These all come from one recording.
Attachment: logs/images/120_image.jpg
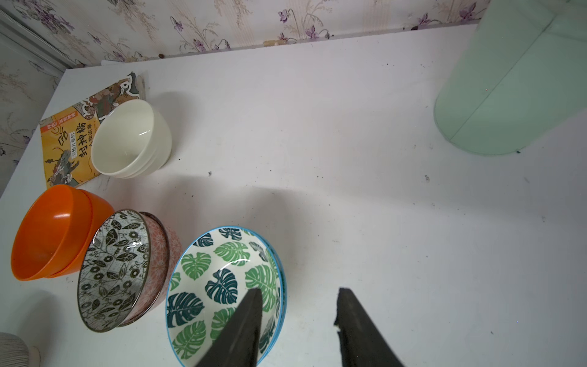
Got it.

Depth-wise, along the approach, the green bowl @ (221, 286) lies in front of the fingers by 0.10 m.
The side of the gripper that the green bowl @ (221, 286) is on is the left.
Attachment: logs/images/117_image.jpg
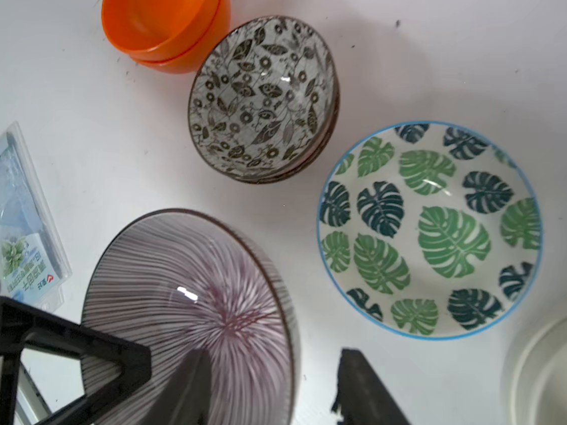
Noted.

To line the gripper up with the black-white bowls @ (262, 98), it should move 0.01 m left and 0.01 m up.
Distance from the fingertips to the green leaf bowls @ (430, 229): 0.19 m.
